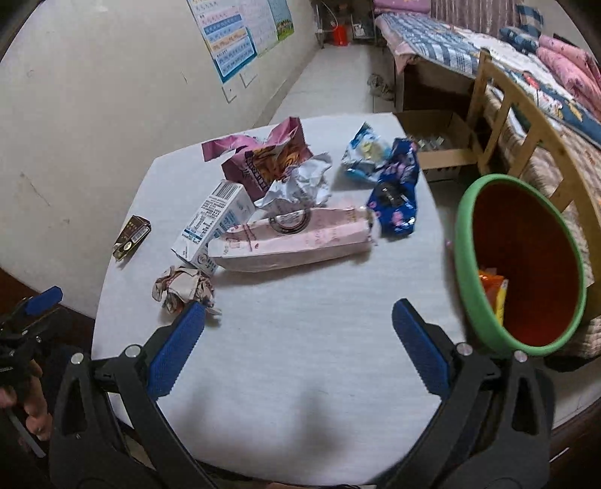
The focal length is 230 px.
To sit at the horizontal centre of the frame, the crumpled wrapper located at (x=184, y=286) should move right.
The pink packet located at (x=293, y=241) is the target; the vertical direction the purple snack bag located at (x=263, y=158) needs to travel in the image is down.
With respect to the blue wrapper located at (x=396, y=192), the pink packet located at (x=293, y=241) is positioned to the left in the frame.
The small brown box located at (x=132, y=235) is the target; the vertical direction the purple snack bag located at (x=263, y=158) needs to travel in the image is down.
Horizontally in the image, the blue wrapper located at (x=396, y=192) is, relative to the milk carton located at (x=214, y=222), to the right.
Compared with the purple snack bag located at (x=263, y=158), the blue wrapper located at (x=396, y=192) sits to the right in the photo.
